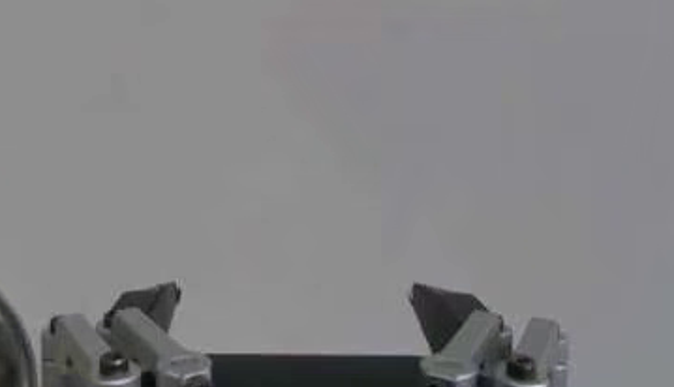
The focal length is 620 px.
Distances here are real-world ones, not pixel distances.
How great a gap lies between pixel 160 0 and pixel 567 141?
322 millimetres

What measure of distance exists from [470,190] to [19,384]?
11.22 inches

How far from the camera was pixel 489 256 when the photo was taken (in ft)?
1.27

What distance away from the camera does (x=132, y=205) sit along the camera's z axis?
513 mm

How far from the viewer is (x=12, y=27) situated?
56.6 cm

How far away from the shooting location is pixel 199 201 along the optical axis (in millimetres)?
480

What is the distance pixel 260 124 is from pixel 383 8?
122 millimetres

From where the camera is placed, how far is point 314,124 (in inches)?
16.89

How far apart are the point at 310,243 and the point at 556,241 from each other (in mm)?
160

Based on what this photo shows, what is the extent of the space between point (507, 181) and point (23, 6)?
0.47 metres

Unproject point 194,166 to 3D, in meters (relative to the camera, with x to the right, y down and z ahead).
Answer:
(-0.114, -0.022, 0.478)

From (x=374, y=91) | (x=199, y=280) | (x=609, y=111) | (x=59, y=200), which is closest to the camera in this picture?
(x=609, y=111)

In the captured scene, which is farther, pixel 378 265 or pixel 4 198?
pixel 4 198

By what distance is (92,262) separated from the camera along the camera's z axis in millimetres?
541

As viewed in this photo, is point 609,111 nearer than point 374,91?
Yes

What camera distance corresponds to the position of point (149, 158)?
1.639 ft

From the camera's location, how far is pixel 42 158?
56.1 cm

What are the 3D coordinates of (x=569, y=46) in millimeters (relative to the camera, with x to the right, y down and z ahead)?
(131, -84, 360)

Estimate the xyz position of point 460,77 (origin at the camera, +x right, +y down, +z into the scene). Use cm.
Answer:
(7.5, -7.2, 38.5)

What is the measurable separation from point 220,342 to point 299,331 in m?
0.07

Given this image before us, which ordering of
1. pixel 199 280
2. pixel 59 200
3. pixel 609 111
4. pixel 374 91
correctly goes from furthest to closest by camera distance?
pixel 59 200, pixel 199 280, pixel 374 91, pixel 609 111

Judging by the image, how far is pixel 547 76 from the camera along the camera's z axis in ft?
1.20

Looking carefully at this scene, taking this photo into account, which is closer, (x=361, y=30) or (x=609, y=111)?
(x=609, y=111)
